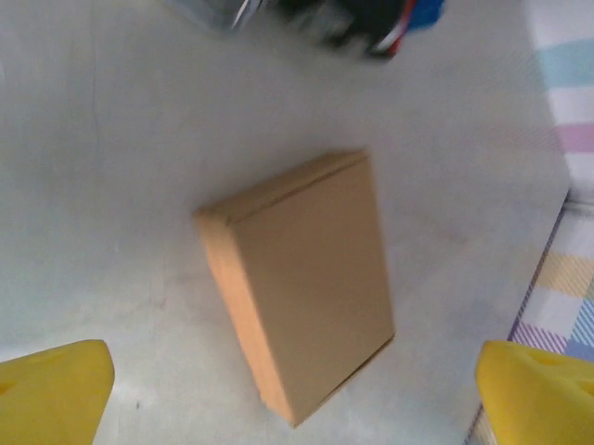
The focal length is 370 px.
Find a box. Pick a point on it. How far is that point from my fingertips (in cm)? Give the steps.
Where the fingertips would meet: at (294, 361), depth ≈ 9.3 cm
Box: at (293, 243), depth ≈ 26.8 cm
Forward = object depth - fingertip depth = 26.8 - 9.3 = 17.5 cm
Right of the fingertips ≈ 0.1 cm
Down from the fingertips ≈ -2.1 cm
Distance = sqrt(forward^2 + right^2 + down^2) = sqrt(17.5^2 + 0.1^2 + (-2.1)^2) = 17.6 cm
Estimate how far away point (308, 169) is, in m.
0.290
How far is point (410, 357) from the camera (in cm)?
48.6
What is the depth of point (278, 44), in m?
0.279
